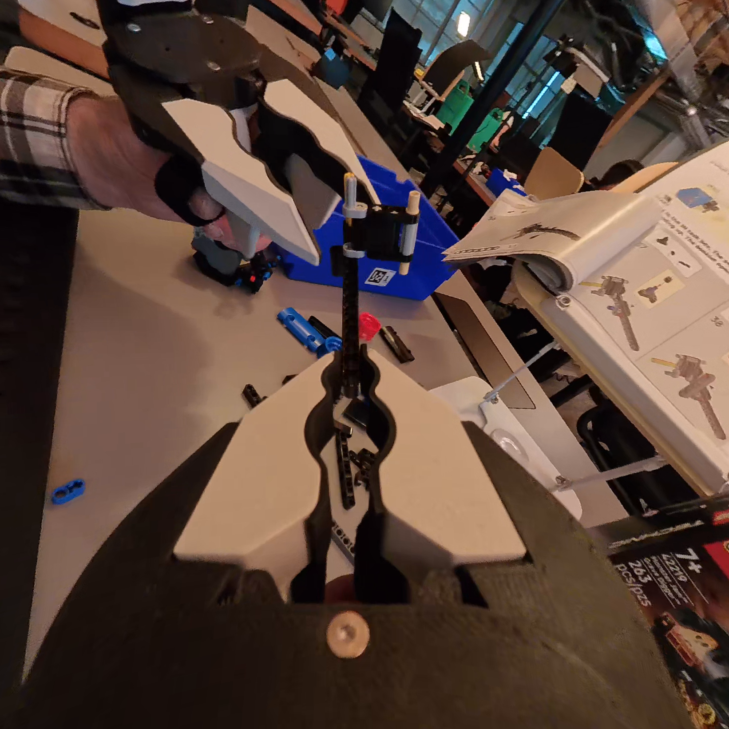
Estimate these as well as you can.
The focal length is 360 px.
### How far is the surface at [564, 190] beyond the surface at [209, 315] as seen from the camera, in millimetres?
1567

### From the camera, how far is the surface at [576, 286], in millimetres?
356

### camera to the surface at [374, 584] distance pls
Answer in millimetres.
243

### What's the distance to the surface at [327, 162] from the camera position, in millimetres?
188

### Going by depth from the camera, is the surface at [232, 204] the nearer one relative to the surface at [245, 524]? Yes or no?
no

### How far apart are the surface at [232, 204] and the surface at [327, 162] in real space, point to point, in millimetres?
55

